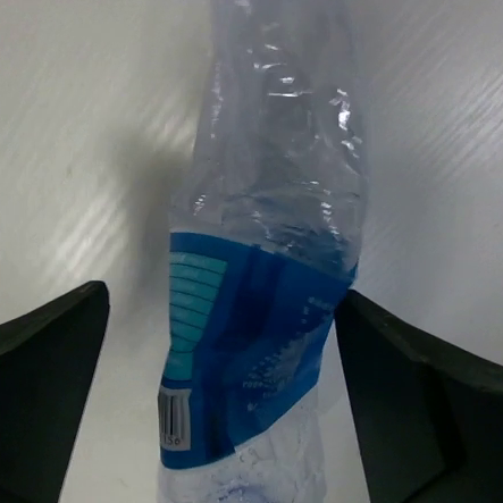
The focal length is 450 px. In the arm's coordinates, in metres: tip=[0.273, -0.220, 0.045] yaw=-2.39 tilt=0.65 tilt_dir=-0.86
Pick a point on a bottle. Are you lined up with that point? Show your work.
Bottle: pixel (249, 401)
Going straight down, the gripper lands at: (219, 295)
Offset right in the image ≈ 0.010 m
Offset up in the image ≈ -0.027 m
Image right, in the arm's axes = (cos(yaw), sin(yaw)) = (cos(-2.39), sin(-2.39)) = (-0.731, -0.683)
Image up, in the arm's axes = (-sin(yaw), cos(yaw)) = (0.683, -0.731)
Move = offset right * image right + offset up * image up = 0.010 * (-0.731, -0.683) + (-0.027) * (0.683, -0.731) = (-0.026, 0.013) m
Goal = tip + move = (0.273, -0.220) + (-0.026, 0.013) = (0.247, -0.207) m
Length of the move = sqrt((-0.026)^2 + 0.013^2) = 0.029 m
Lined up (within 0.02 m)? 0.029 >= 0.02, so no
